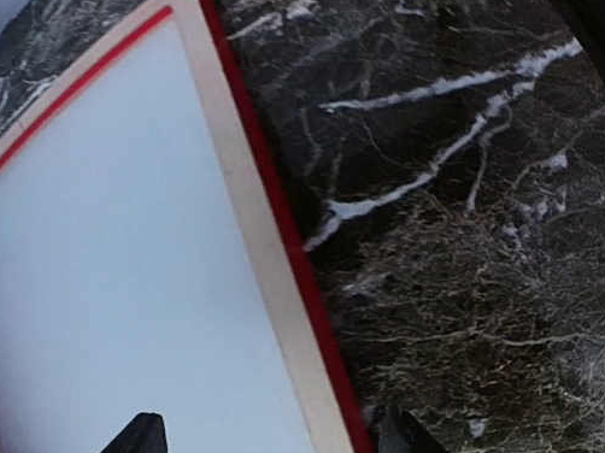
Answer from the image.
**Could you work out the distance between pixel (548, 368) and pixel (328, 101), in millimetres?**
142

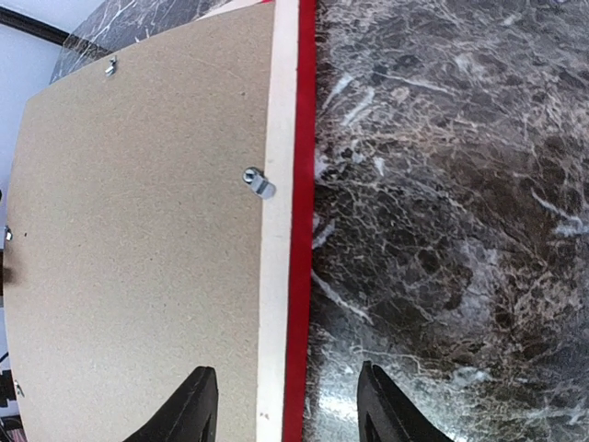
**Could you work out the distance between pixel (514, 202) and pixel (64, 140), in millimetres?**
320

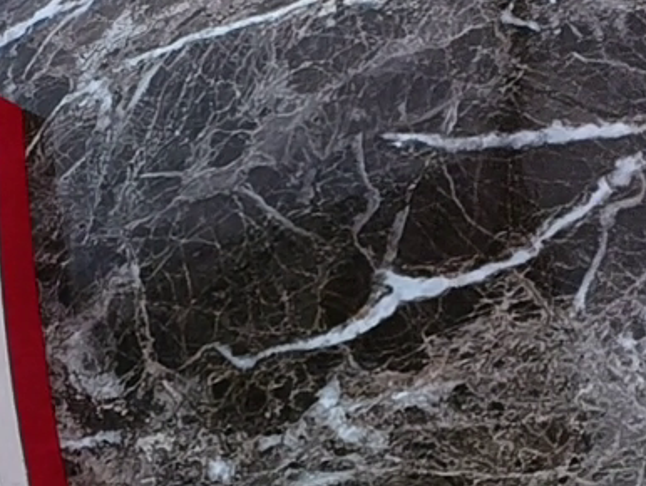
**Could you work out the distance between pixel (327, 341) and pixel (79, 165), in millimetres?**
119

